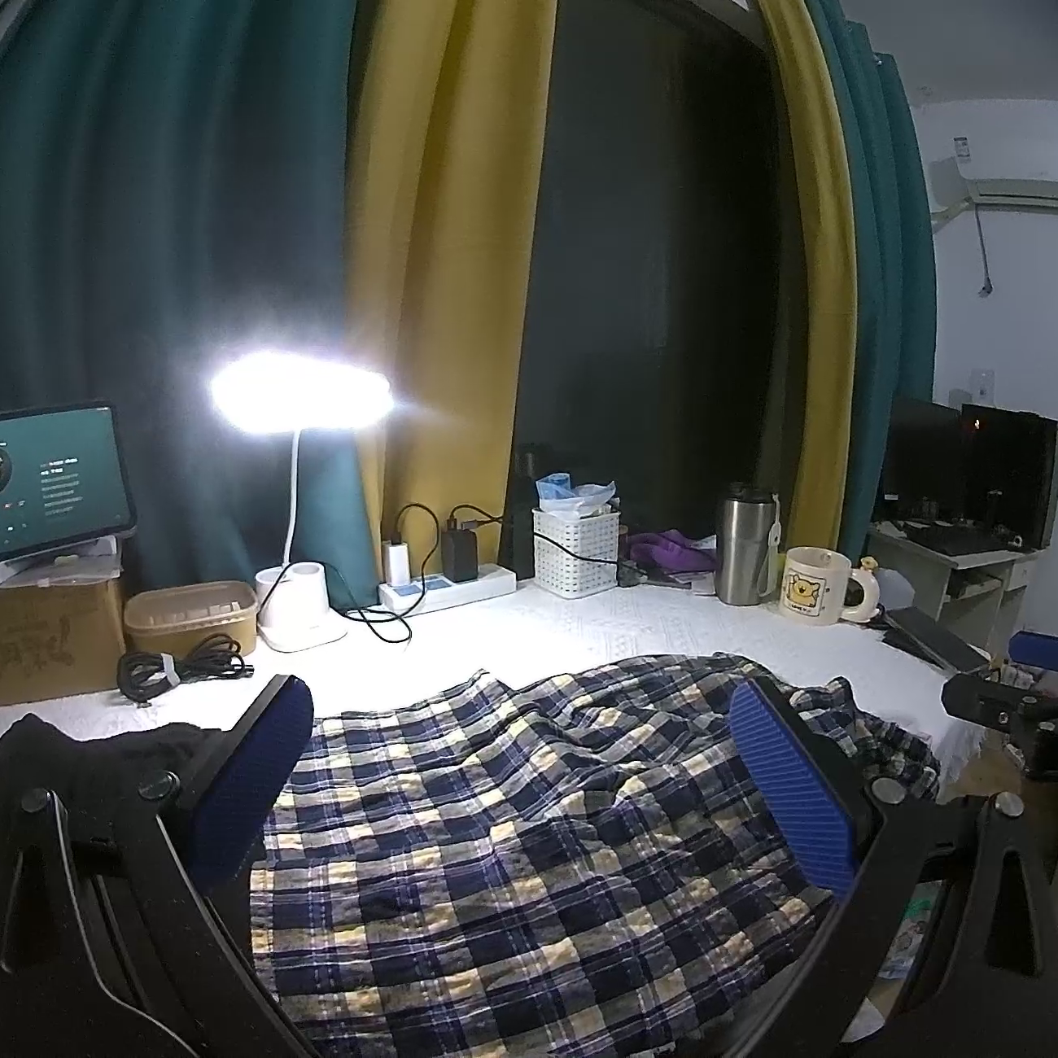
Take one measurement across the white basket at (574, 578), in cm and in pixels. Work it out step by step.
True span ≈ 12.1 cm
Opposite edges: (534, 553), (617, 555)
Span in the image = √((617 - 534)² + (555 - 553)²) = 83 px
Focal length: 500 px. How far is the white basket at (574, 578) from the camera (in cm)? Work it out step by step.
Distance = focal length · true span / span in the image = 500 · 12.1 / 83 = 72.9 cm
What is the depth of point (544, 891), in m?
0.21
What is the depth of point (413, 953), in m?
0.18
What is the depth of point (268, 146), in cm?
37.7
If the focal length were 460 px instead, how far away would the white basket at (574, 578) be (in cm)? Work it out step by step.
Distance = focal length · true span / span in the image = 460 · 12.1 / 83 = 67.1 cm
